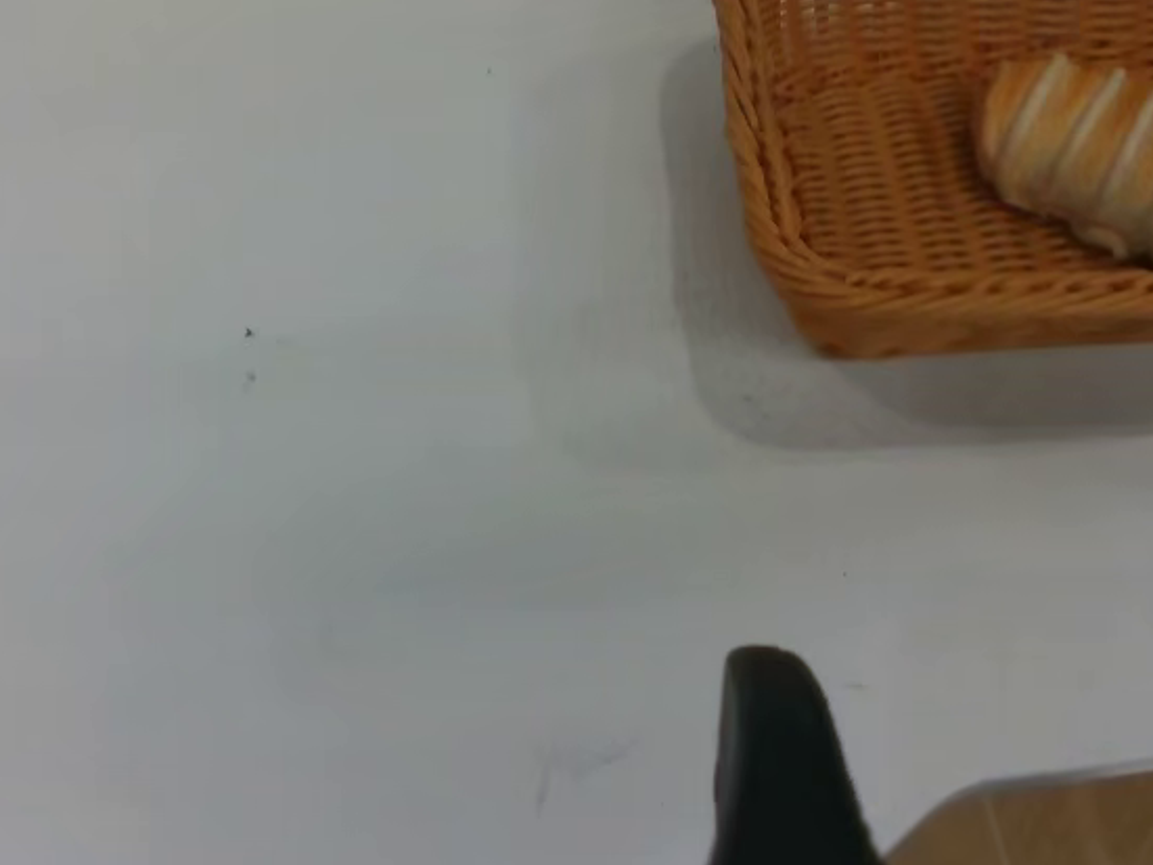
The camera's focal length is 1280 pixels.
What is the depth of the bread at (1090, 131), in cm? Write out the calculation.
Physical size ≈ 6.0 cm
Opposite edges: (1071, 228), (1104, 66)
Size in pixels = √((1104 - 1071)² + (228 - 66)²) = 165 px
Depth = focal length × physical size / size in pixels = 1280 × 6.0 / 165 = 46.5 cm
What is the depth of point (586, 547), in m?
0.469
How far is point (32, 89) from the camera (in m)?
0.575
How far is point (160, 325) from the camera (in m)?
0.518
